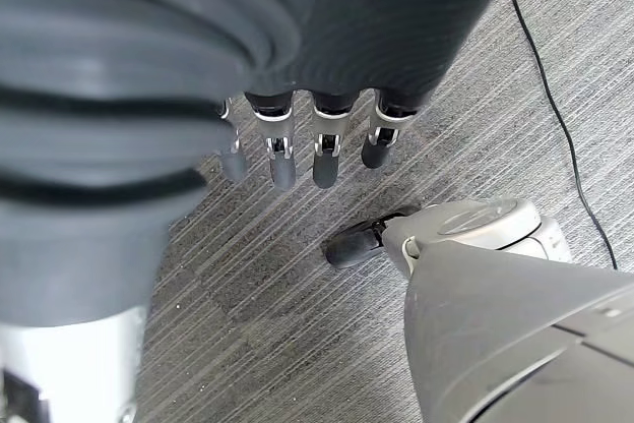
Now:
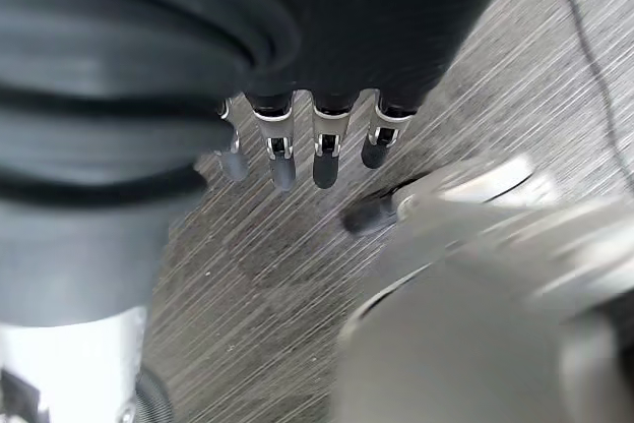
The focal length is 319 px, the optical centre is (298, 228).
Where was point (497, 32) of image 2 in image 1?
[470, 79]
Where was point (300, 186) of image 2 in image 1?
[281, 217]
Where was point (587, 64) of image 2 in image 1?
[551, 113]
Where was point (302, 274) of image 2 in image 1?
[282, 306]
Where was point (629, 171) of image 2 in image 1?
[592, 212]
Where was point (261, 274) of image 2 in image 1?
[238, 306]
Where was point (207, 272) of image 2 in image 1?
[177, 304]
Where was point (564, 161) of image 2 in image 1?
[532, 200]
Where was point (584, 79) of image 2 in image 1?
[549, 127]
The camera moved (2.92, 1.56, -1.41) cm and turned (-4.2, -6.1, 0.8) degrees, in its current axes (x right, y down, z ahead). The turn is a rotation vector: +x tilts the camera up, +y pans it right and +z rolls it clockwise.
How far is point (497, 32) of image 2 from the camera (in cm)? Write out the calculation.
Same point in image 1: (470, 79)
Lens distortion: small
With the camera's turn undone = (470, 79) rotated by (4.2, 6.1, -0.8) degrees = (522, 35)
Parallax in x = 522 - 497 = 25 px
Pixels from centre = 522 - 298 = 224 px
Depth = (focal length · move right - pixels from centre · move ahead) / parallax = (319 · 2.92 - 224 · (-1.41)) / 25 = (931.48 - (-315.84)) / 25 = 1247.32 / 25 = 49.9 cm
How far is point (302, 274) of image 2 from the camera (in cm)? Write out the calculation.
Same point in image 1: (282, 306)
Lens distortion: small
With the camera's turn undone = (282, 306) rotated by (4.2, 6.1, -0.8) degrees = (317, 282)
Parallax in x = 317 - 302 = 15 px
Pixels from centre = 317 - 298 = 19 px
Depth = (focal length · move right - pixels from centre · move ahead) / parallax = (319 · 2.92 - 19 · (-1.41)) / 15 = (931.48 - (-26.79)) / 15 = 958.27 / 15 = 63.9 cm
